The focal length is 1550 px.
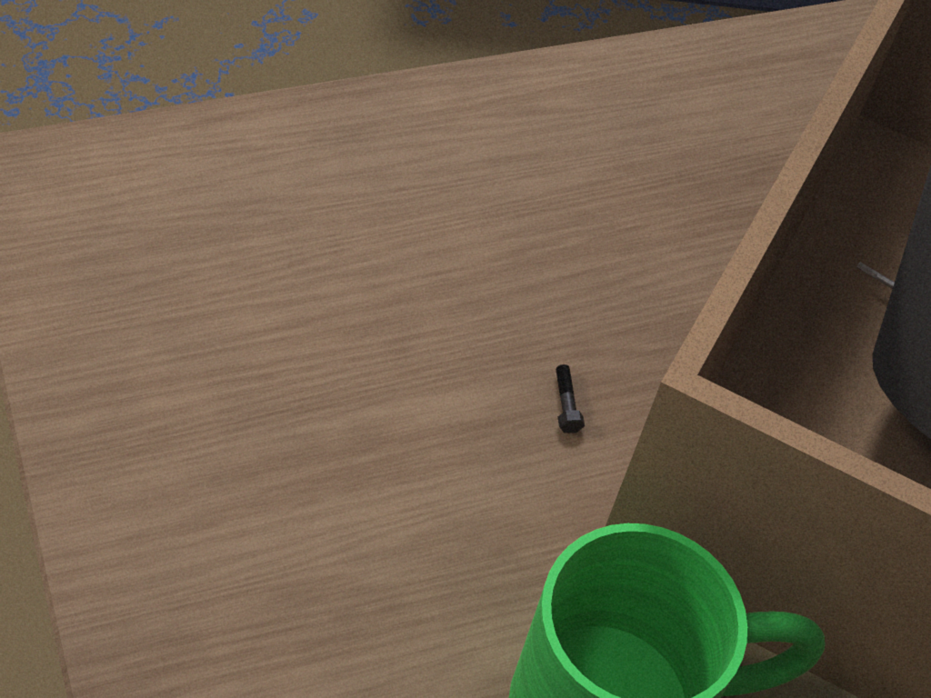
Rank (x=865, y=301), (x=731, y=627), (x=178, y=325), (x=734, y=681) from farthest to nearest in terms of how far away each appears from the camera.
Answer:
1. (x=865, y=301)
2. (x=178, y=325)
3. (x=734, y=681)
4. (x=731, y=627)

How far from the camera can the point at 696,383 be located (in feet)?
1.66

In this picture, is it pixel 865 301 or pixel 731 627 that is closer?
pixel 731 627

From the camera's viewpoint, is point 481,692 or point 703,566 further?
point 481,692

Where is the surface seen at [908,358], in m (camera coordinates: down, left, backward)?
(0.004, -0.163, -0.570)

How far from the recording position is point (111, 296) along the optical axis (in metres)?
0.65

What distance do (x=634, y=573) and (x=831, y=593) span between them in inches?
2.70

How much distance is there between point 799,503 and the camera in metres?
0.51

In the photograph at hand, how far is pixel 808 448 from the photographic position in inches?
19.48

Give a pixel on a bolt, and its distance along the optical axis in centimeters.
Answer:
[569,410], 62.9 centimeters

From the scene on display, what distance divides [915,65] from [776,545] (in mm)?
294

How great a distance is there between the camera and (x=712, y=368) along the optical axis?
0.58 meters

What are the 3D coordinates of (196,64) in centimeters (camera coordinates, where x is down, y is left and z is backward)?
(-36.3, 34.4, -198.6)

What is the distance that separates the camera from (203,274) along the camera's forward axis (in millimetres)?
659

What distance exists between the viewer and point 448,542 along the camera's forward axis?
59.7 centimetres

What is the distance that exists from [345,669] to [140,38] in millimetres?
1576

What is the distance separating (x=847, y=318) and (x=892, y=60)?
0.441 ft

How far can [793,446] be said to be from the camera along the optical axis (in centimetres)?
49.5
